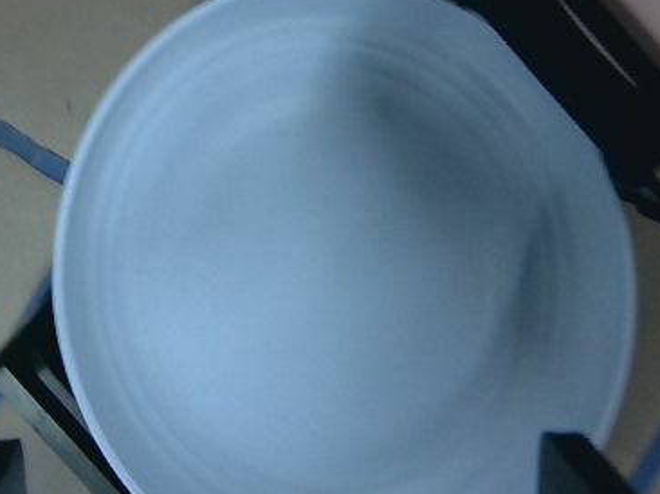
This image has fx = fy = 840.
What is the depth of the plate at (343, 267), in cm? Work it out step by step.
Physical size ~ 19.7 cm
Edge pixels: (55, 277), (632, 277)
Apparent size = 632 - 55 = 577 px
Depth = focal length * physical size / apparent size = 840 * 19.7 / 577 = 28.7 cm
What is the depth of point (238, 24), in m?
0.296
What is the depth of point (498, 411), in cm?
30.8
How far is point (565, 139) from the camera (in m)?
0.290
